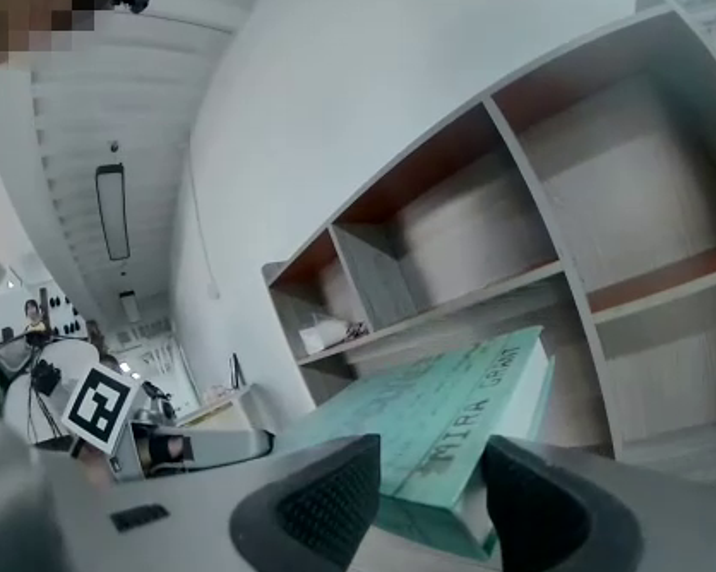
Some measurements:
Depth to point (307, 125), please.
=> Around 68.2 cm.
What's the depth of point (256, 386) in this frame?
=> Around 137.3 cm.
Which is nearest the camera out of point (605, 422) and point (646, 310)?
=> Point (646, 310).
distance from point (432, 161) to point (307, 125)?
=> Around 48.4 cm.
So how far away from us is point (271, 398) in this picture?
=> Around 124.2 cm.
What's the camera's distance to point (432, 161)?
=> Around 35.7 cm.
